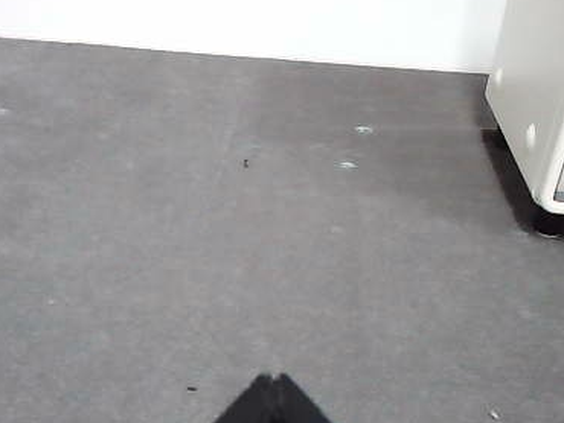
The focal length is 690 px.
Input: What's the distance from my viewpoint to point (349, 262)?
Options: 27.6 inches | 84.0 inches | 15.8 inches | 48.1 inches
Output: 15.8 inches
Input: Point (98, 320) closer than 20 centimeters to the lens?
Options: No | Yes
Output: No
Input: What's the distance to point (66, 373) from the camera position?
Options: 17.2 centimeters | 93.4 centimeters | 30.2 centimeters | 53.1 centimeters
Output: 30.2 centimeters
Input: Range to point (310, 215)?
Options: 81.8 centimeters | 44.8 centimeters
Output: 44.8 centimeters
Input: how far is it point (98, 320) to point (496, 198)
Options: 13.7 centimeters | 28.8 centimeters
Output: 28.8 centimeters
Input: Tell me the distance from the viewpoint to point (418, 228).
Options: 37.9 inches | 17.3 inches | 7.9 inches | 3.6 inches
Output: 17.3 inches
